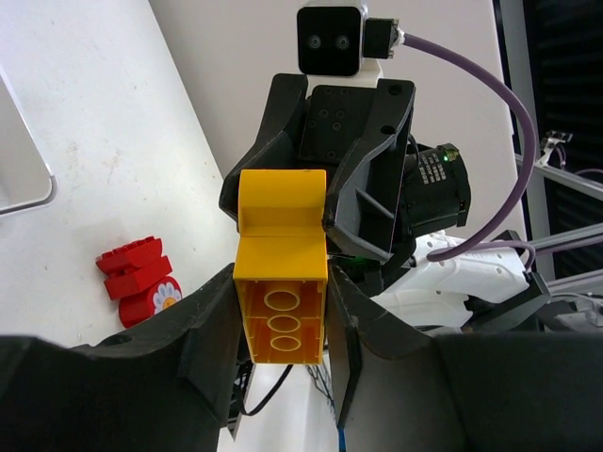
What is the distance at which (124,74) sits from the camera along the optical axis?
46.5 centimetres

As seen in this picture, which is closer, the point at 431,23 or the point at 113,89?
the point at 113,89

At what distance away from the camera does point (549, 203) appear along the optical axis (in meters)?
3.727

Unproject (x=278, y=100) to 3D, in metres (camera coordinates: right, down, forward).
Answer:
(-0.014, -0.075, 0.211)

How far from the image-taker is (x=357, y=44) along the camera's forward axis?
22.8 cm

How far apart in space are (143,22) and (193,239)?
34.8cm

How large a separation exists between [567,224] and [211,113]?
13.348ft

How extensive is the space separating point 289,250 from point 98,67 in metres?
0.410

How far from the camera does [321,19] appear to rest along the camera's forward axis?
226 mm

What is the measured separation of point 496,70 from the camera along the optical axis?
2.123 feet

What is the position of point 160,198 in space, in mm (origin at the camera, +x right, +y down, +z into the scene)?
(-181, -42, 466)

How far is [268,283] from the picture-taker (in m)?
0.138

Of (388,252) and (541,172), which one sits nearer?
(388,252)

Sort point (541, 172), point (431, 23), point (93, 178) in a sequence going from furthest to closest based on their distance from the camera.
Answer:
1. point (541, 172)
2. point (431, 23)
3. point (93, 178)

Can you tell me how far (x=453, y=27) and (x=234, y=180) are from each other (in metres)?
0.650

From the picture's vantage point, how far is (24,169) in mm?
249

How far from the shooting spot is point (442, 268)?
376mm

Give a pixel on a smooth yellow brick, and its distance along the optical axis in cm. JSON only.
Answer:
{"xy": [281, 282], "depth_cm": 13.6}
